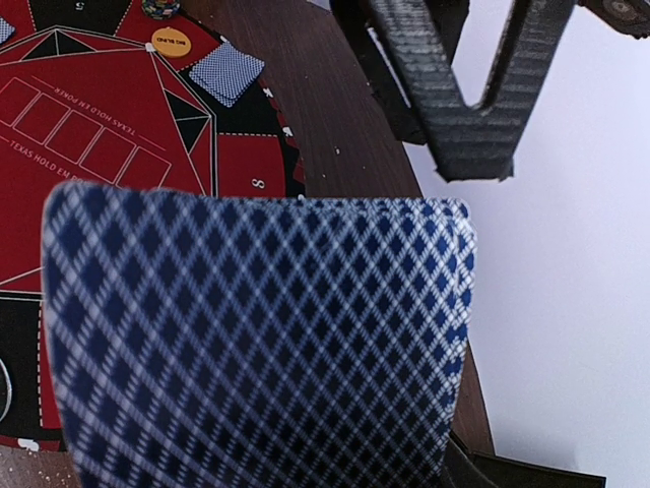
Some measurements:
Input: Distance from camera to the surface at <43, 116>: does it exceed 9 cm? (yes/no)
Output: yes
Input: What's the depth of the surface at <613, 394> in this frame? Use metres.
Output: 0.34 m
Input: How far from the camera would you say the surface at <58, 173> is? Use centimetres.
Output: 21 cm
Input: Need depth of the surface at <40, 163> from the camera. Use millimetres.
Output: 201 mm
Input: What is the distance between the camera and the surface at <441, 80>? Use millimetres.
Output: 58 mm
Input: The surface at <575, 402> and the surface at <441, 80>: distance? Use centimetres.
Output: 55 cm
